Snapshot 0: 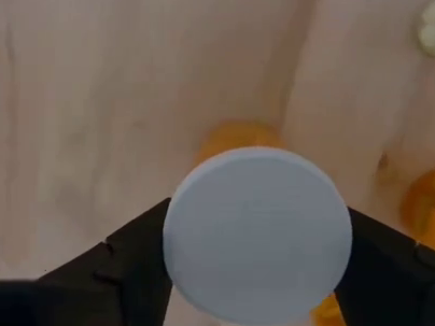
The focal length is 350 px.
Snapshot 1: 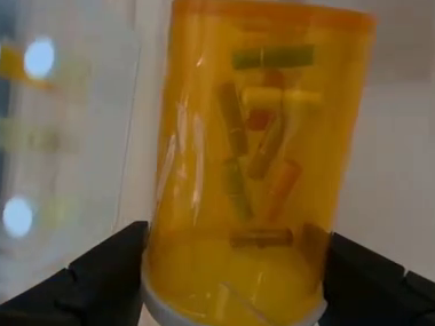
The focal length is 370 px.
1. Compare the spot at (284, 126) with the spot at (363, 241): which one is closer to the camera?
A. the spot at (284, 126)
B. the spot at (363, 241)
A.
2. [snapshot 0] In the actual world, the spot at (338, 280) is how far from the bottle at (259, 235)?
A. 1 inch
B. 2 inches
A.
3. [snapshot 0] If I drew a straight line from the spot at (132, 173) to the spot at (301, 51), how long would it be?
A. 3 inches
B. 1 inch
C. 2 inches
A.
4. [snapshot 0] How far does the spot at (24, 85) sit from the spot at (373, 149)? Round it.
6 inches
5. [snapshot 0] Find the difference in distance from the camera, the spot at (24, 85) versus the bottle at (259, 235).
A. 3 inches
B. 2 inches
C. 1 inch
B.
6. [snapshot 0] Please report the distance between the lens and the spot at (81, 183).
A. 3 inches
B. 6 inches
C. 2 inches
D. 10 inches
B.
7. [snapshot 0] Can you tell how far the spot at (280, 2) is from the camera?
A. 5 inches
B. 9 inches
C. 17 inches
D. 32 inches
A.
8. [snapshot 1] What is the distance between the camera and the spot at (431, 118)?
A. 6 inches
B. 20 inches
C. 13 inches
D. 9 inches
D.
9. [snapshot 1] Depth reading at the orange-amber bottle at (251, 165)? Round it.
3 inches
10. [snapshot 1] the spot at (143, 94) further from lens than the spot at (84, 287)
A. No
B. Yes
B.
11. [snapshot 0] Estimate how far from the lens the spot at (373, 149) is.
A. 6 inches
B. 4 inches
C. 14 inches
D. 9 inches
A.
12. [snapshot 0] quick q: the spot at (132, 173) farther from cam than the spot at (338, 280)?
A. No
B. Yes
B.
